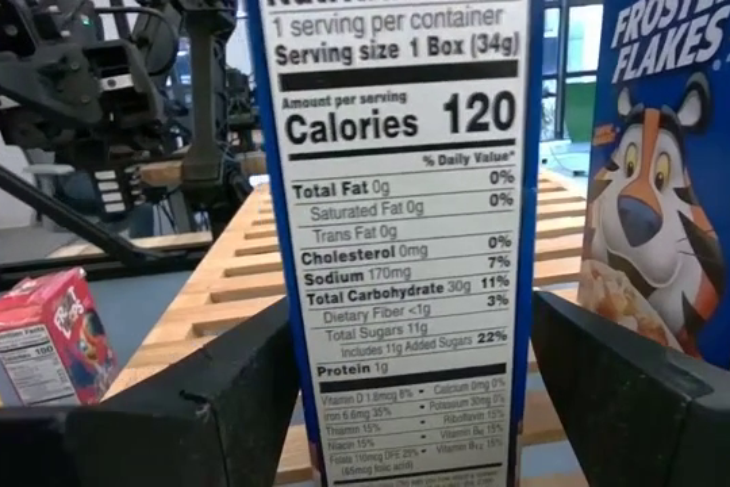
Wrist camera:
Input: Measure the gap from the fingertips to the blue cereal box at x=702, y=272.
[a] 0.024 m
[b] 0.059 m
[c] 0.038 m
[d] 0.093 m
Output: b
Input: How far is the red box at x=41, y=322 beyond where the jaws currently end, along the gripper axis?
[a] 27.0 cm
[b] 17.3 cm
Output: b
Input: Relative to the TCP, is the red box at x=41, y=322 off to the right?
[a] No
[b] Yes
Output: a
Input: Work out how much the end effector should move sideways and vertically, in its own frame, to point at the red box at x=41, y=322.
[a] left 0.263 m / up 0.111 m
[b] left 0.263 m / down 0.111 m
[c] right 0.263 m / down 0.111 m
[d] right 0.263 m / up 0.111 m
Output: b
